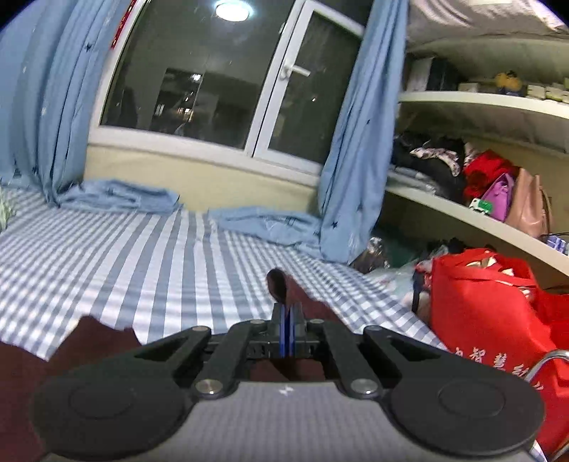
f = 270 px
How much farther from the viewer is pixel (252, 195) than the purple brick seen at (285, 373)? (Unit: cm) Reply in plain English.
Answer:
I can't tell, because I don't see any purple brick.
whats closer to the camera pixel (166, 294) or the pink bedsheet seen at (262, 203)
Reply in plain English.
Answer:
I can't find the pink bedsheet in this picture.
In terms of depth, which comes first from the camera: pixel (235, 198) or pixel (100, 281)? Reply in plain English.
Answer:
That's pixel (100, 281).
